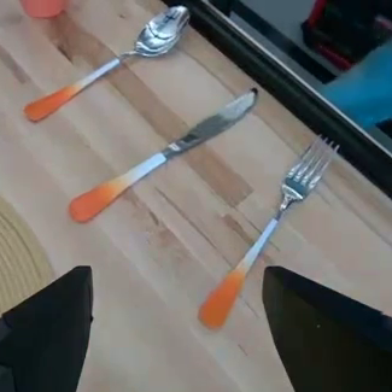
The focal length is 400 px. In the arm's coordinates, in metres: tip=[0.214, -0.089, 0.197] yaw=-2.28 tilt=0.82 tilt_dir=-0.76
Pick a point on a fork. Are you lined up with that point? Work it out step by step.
Fork: at (266, 229)
Where the gripper would land if lowered vertically: (145, 365)
Offset right in the picture ≈ 0.106 m
Offset up in the picture ≈ 0.113 m
Picture right, in the arm's axes = (cos(yaw), sin(yaw)) = (cos(-2.28), sin(-2.28)) = (-0.651, -0.759)
Picture up, in the arm's axes = (-sin(yaw), cos(yaw)) = (0.759, -0.651)
Move = offset right × picture right + offset up × picture up = 0.106 × (-0.651, -0.759) + 0.113 × (0.759, -0.651) = (0.017, -0.154) m
Goal = tip + move = (0.214, -0.089) + (0.017, -0.154) = (0.231, -0.243) m
Distance to move = √(0.017² + (-0.154)²) = 0.155 m
Lined up (within 0.02 m)? 0.155 ≥ 0.02, so no
